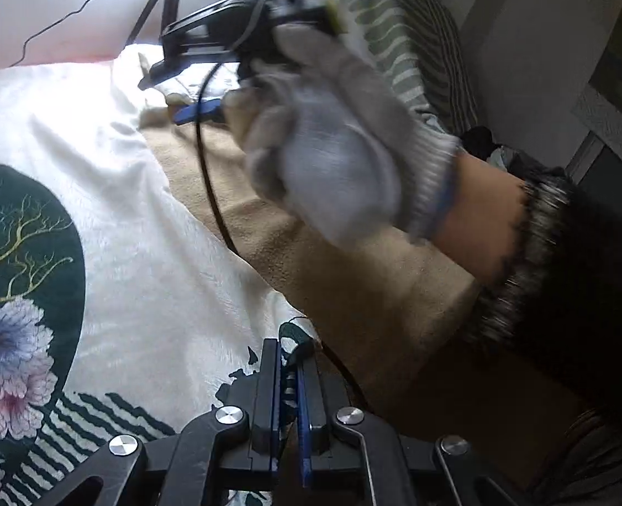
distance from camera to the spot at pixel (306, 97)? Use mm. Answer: I'd say 184 millimeters.
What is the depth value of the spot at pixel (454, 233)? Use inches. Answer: Depth: 7.0 inches.
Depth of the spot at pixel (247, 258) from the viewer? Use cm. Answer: 21.1 centimeters, roughly.
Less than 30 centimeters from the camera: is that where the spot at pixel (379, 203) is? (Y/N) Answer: Y
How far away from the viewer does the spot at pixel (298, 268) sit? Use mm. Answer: Maybe 221 millimeters.
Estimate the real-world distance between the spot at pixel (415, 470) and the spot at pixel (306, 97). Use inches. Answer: About 7.4 inches, straight-line.
